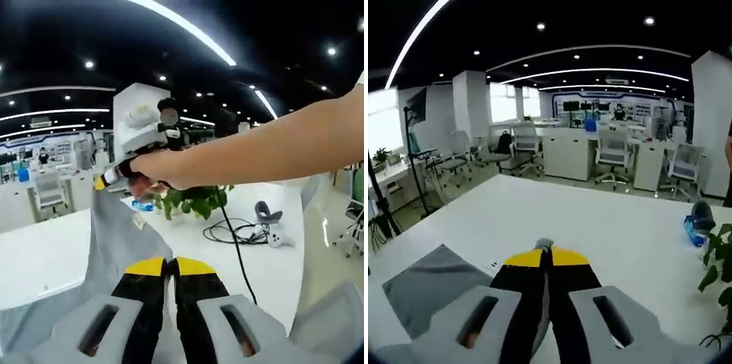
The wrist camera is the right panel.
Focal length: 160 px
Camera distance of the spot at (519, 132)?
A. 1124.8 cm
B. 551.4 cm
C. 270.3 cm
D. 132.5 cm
C
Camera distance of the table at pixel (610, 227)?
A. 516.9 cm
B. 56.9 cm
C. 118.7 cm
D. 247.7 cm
B
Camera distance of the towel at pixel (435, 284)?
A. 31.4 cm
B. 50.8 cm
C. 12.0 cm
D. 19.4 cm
A
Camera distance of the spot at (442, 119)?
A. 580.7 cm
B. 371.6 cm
B
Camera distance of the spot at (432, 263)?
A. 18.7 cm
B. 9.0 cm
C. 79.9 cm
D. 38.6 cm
D
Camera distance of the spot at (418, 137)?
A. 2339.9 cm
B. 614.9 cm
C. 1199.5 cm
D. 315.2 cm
D
